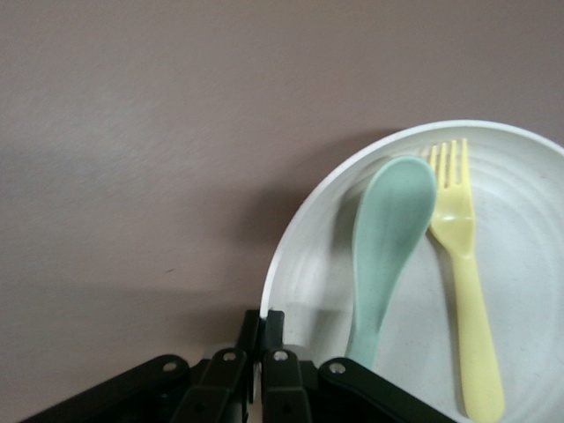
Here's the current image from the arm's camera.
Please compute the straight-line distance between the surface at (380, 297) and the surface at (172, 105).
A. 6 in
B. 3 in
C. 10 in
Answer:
A.
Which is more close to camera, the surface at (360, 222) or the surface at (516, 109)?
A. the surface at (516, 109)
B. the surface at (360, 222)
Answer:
B.
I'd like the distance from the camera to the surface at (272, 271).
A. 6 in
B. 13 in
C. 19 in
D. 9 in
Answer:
A.
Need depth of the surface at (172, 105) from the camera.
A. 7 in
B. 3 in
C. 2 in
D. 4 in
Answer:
A.
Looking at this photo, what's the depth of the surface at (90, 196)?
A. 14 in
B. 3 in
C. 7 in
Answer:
C.
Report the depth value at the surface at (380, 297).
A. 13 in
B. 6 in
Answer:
B.
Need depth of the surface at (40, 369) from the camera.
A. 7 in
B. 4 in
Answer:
A.
